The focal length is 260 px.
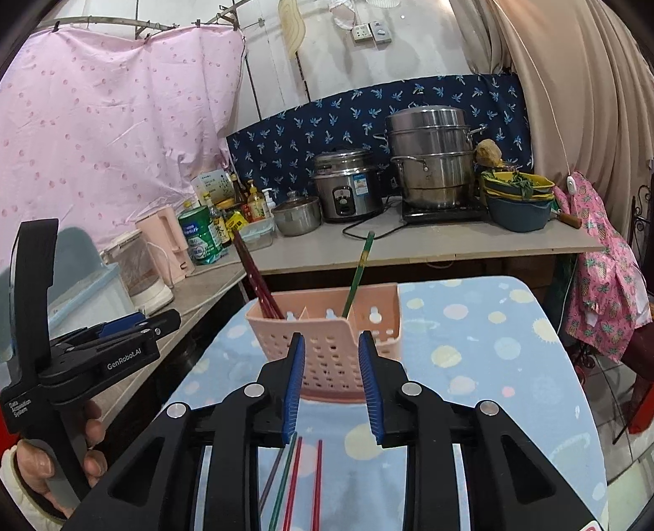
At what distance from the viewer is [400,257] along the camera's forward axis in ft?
2.02

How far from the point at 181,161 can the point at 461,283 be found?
1.15 meters

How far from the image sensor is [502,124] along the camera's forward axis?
75.5cm

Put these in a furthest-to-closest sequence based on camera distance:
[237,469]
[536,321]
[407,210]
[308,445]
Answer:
[407,210], [536,321], [308,445], [237,469]

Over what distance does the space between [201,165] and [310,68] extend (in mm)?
718

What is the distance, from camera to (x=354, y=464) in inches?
9.14

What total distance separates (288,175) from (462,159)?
840 millimetres

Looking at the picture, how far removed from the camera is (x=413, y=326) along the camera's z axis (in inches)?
16.90

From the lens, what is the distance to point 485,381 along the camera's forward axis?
0.913 feet

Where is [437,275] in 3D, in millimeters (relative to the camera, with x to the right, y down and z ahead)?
(294, 25, 647)

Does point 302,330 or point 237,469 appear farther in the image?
point 302,330

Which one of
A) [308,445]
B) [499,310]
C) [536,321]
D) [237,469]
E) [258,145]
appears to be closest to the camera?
[237,469]

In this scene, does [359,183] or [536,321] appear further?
[359,183]

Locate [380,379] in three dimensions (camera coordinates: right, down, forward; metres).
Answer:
(0.019, 0.040, 0.083)

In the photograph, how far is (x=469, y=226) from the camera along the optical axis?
697 millimetres

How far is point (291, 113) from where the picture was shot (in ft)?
3.44

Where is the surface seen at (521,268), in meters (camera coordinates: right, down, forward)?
(0.581, 0.002, 0.616)

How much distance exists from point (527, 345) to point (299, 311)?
0.36 m

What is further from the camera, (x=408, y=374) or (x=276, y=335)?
(x=408, y=374)

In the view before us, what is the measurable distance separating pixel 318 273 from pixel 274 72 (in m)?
1.12

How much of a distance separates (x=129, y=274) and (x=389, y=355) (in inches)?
32.58

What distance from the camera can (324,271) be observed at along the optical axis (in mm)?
697

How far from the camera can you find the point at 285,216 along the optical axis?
92.4 cm
